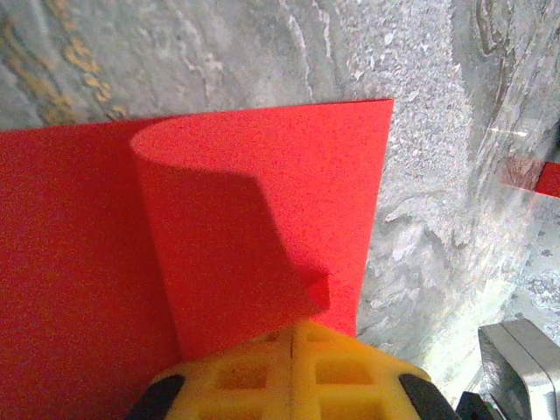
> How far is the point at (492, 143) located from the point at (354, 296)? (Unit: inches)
Approximately 4.8 in.
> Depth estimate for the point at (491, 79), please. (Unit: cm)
The camera is 14.2 cm from the point at (491, 79).
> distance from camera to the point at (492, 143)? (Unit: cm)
Somewhere near 17.4 cm.
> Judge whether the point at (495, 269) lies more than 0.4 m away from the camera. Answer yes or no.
No
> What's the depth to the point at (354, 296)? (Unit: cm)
About 11.1 cm from the camera.
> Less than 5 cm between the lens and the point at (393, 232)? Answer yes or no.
No
